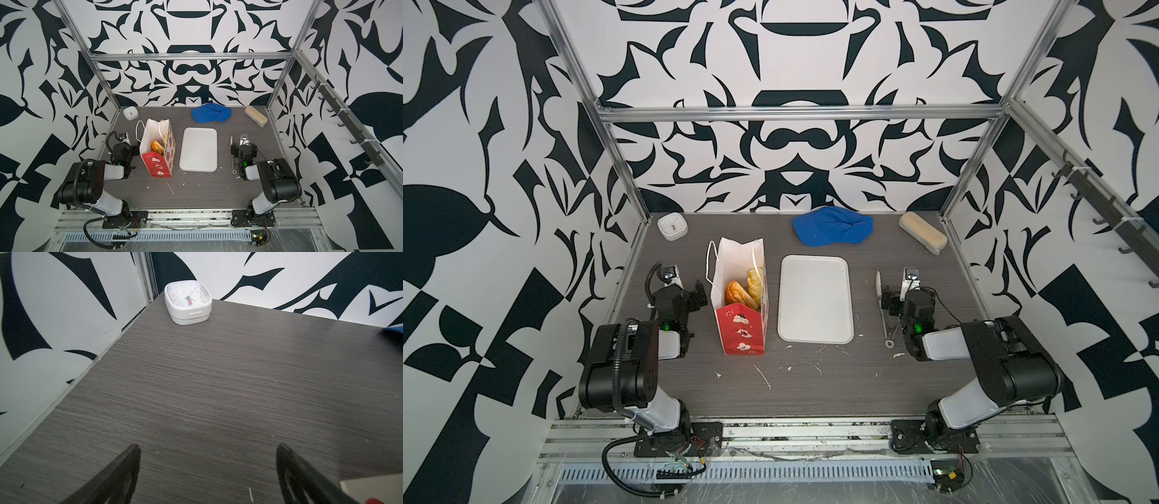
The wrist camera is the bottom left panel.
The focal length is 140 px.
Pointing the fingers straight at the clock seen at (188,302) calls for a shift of three centimetres to the left and eight centimetres up.
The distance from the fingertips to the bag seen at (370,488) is eighteen centimetres.
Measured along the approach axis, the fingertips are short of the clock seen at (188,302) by twenty-six centimetres.
